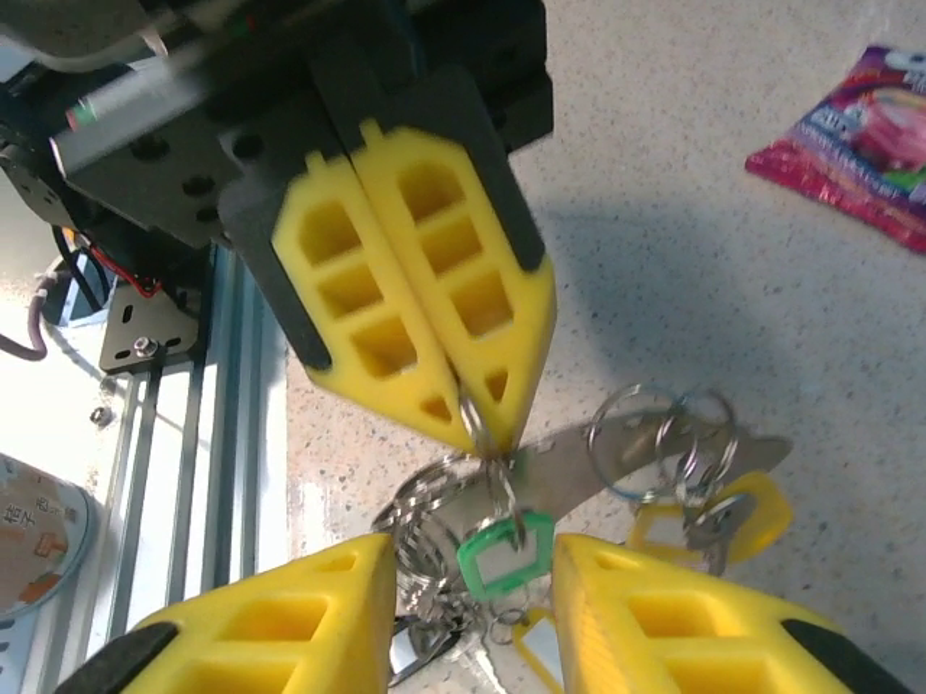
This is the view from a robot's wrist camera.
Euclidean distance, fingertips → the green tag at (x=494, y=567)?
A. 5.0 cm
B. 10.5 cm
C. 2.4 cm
C
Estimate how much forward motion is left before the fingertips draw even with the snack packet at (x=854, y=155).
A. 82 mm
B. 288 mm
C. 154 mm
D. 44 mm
B
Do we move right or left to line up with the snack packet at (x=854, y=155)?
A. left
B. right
B
